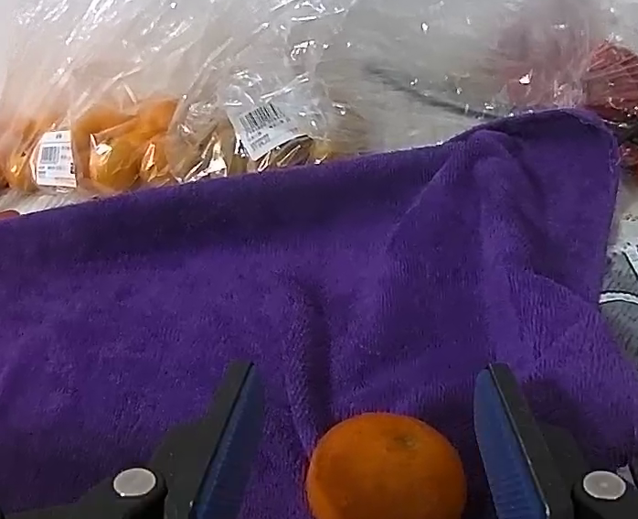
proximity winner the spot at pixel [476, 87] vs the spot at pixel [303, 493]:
The spot at pixel [303, 493].
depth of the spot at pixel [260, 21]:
28.7 centimeters.
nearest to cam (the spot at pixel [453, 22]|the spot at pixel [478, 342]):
The spot at pixel [478, 342].
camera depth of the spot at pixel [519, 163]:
22.3 centimeters.
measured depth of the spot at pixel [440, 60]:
25.1 centimeters.
